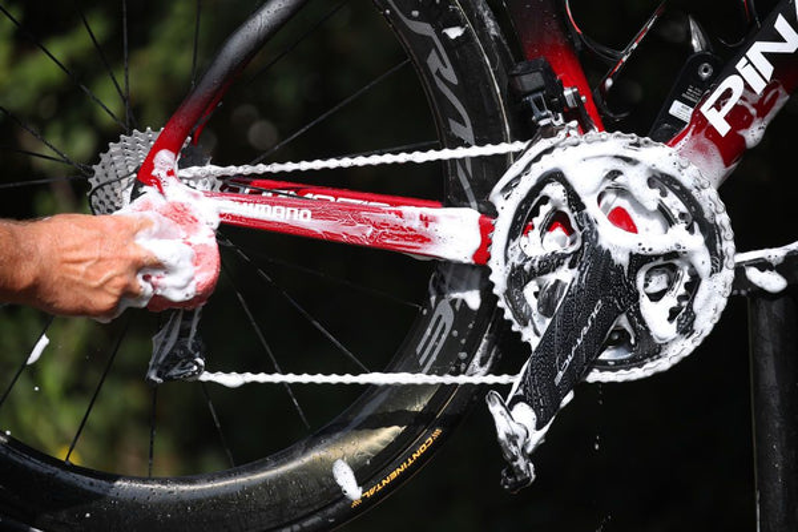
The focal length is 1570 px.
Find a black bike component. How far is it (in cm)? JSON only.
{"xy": [575, 319], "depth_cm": 140.5}
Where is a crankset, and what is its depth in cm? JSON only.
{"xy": [600, 271], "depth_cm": 139.6}
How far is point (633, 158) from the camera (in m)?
1.382
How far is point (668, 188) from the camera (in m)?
1.388
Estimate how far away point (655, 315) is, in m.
1.412
